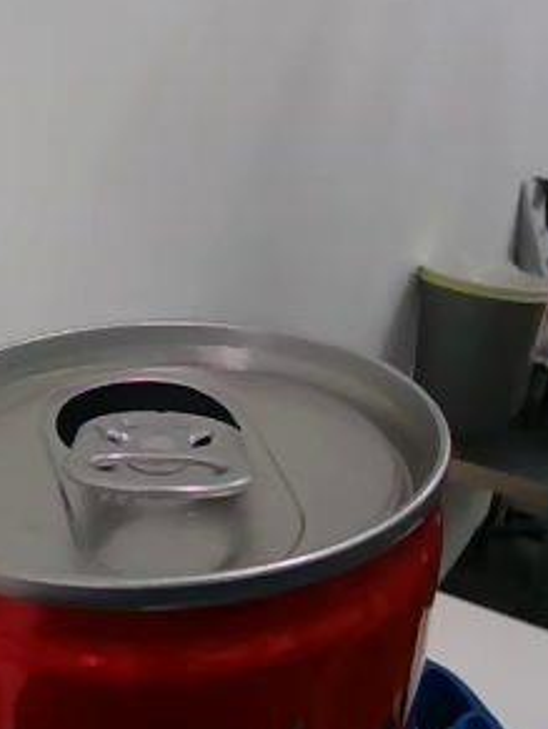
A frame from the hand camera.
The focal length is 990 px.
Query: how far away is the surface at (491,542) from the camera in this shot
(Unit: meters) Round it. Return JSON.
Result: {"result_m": 2.95}
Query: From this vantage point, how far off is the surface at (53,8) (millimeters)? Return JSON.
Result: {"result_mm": 612}
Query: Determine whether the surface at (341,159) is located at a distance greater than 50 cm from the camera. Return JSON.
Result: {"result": true}
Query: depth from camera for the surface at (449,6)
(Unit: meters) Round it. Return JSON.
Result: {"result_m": 1.36}
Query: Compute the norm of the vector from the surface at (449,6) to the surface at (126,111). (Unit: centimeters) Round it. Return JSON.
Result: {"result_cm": 79}
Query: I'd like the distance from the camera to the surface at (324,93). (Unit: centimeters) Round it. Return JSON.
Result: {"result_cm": 105}
